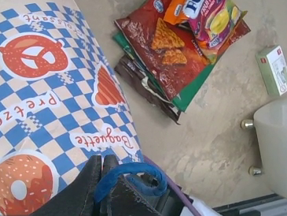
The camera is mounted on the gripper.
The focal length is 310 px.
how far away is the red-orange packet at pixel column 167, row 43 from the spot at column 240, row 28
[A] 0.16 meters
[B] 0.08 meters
[A]
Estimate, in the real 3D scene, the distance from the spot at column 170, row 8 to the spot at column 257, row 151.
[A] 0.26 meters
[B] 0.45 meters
[B]
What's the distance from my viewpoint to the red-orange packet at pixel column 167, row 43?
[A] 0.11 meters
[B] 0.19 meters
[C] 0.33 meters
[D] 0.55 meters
[D]
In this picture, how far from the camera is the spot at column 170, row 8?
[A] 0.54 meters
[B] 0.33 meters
[A]
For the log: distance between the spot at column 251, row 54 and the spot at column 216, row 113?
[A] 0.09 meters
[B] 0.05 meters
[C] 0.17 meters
[C]
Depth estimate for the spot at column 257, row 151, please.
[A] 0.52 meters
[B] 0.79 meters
[B]
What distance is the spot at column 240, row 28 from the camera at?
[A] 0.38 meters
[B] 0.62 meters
[B]
